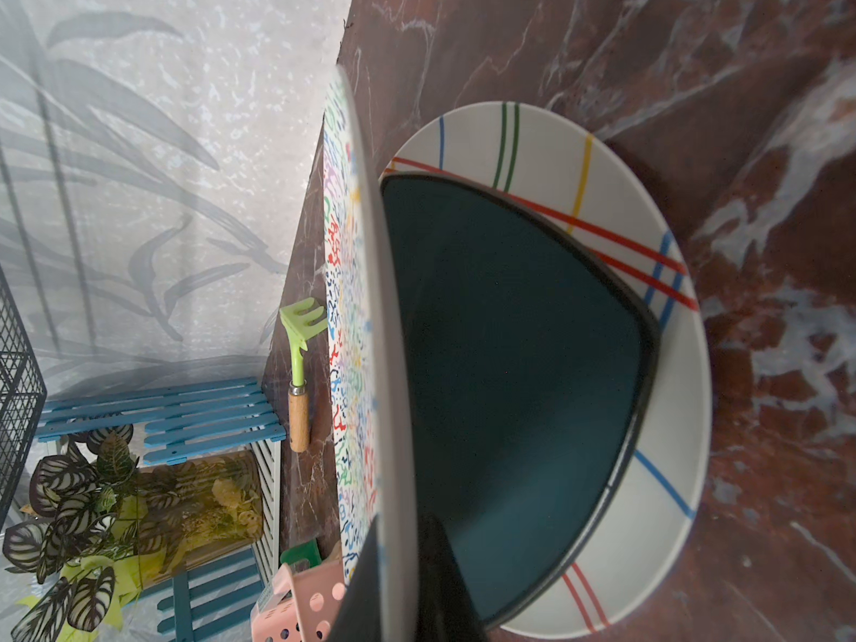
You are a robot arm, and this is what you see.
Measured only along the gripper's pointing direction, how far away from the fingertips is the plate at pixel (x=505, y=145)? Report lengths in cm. 12.1 cm
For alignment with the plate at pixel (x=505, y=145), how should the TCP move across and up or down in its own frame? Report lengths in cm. 4.4 cm right, 8.0 cm up
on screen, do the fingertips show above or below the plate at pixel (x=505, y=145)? below
